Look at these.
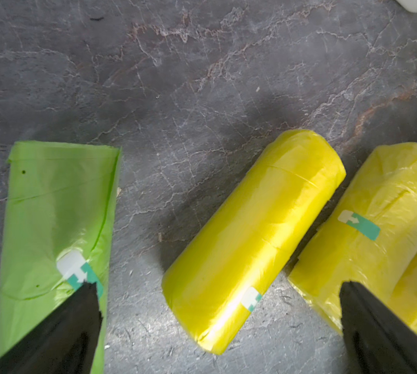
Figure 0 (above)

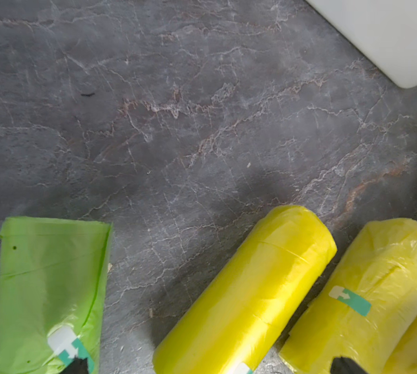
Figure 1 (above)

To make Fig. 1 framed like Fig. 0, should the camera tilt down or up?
Down.

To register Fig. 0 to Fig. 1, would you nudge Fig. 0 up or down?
Down.

